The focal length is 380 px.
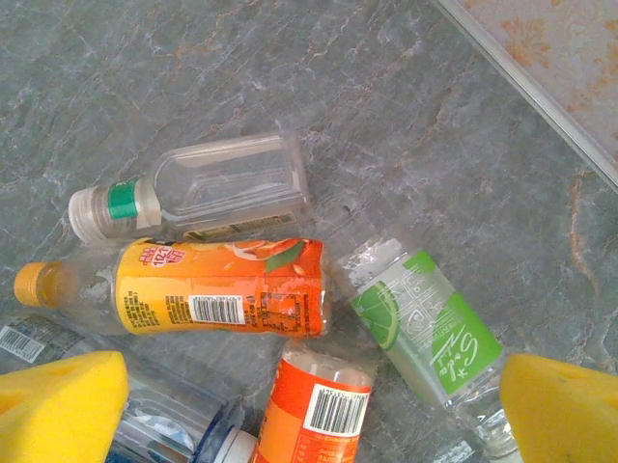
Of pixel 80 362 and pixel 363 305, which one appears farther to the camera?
pixel 363 305

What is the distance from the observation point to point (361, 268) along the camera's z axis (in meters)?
0.223

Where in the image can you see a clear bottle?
(212, 188)

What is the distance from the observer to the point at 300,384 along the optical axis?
205mm

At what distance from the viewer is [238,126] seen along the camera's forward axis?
310mm

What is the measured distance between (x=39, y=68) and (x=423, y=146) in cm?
34.5

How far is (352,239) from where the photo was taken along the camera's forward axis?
0.927 ft

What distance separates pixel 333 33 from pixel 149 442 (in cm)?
33.3

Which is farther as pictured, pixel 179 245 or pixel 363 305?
pixel 179 245

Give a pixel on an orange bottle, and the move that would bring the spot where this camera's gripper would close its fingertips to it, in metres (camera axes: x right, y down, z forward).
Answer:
(212, 289), offset (-0.059, 0.001, 0.126)

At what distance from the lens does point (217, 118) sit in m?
0.313

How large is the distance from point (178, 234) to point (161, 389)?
9.6 centimetres

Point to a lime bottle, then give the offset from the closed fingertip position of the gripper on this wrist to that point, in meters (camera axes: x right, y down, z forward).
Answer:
(425, 333), offset (0.062, 0.023, 0.116)

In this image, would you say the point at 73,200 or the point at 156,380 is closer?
the point at 156,380

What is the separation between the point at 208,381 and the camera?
0.266 metres

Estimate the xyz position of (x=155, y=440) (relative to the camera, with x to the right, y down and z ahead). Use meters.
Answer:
(-0.092, 0.124, 0.219)

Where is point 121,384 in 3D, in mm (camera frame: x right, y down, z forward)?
(-47, 38, 91)

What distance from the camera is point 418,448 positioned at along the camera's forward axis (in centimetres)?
24.7

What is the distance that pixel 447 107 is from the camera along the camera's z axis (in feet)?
0.991

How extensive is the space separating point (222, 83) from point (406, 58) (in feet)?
0.513
